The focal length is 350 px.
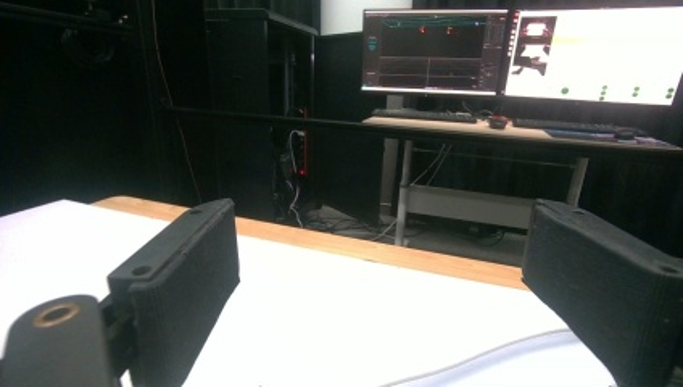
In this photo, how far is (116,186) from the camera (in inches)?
48.13

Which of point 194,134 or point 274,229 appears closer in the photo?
point 274,229

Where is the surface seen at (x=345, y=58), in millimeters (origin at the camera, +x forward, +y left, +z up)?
(1848, -28, 719)

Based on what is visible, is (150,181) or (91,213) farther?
(150,181)

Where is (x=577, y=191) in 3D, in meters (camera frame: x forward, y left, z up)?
(1.481, -1.013, 0.016)

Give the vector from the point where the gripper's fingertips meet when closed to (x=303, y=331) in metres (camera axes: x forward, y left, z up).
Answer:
(0.226, 0.044, -0.124)

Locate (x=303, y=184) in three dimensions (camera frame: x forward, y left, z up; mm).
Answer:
(2267, 236, 65)

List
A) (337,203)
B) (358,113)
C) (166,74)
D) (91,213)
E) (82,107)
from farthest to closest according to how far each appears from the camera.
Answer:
1. (337,203)
2. (358,113)
3. (166,74)
4. (82,107)
5. (91,213)

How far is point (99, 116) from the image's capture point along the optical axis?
44.23 inches

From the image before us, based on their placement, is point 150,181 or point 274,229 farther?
point 150,181

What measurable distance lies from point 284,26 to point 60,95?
89.6 cm

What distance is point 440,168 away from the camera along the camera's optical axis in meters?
2.206

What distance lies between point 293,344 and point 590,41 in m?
1.574

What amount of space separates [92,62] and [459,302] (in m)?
1.239

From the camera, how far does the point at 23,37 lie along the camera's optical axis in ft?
2.972

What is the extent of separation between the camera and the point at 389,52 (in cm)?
153.7

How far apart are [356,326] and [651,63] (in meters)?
1.568

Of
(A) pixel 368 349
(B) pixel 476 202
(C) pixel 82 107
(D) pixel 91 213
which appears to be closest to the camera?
(A) pixel 368 349

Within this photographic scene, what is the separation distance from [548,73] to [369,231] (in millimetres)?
1267

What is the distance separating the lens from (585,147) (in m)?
1.013

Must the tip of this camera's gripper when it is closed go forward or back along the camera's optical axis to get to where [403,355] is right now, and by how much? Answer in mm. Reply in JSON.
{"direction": "forward", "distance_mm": 207}

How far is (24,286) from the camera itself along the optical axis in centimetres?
36.5

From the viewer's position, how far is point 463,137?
3.694ft

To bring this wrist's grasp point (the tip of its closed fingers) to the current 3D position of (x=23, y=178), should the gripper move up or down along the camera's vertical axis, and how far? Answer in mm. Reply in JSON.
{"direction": "up", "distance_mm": 54}

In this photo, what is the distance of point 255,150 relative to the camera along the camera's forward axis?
165.4 cm

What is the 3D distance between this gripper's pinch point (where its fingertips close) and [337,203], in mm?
2117

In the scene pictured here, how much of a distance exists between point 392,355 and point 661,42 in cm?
158.7
